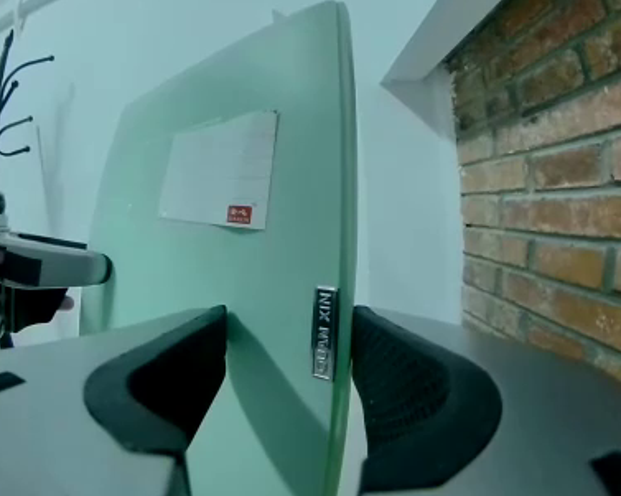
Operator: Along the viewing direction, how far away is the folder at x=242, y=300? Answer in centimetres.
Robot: 10.6 centimetres or so.
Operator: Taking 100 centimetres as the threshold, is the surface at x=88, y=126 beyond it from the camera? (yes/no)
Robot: No
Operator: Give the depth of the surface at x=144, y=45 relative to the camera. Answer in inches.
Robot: Approximately 19.7 inches.
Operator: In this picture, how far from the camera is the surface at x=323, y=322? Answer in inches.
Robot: 3.7 inches, roughly.
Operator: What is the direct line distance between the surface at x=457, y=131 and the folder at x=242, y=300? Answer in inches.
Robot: 20.8 inches
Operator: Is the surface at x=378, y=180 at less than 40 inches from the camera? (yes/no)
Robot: Yes
